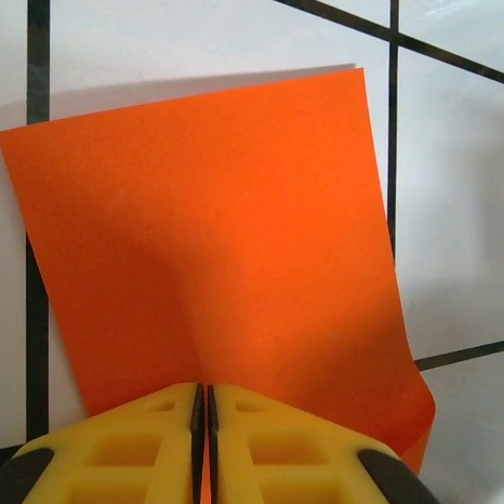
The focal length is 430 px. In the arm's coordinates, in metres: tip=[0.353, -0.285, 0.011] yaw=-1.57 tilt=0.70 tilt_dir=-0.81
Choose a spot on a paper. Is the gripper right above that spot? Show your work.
Paper: at (212, 234)
Going straight down, the gripper lands at: (200, 399)
Error right in the picture ≈ 0.002 m
Error up in the picture ≈ 0.037 m
Picture right, in the arm's axes = (cos(yaw), sin(yaw)) = (cos(-1.57), sin(-1.57)) = (0.001, -1.000)
Picture up, in the arm's axes = (-sin(yaw), cos(yaw)) = (1.000, 0.001)
Move = error right · picture right + error up · picture up = 0.002 · (0.001, -1.000) + 0.037 · (1.000, 0.001) = (0.037, -0.002) m
Goal = tip + move = (0.353, -0.285) + (0.037, -0.002) = (0.390, -0.287) m
Length of the move = √(0.037² + (-0.002)²) = 0.037 m
Lined up (within 0.02 m)? 0.037 ≥ 0.02, so no
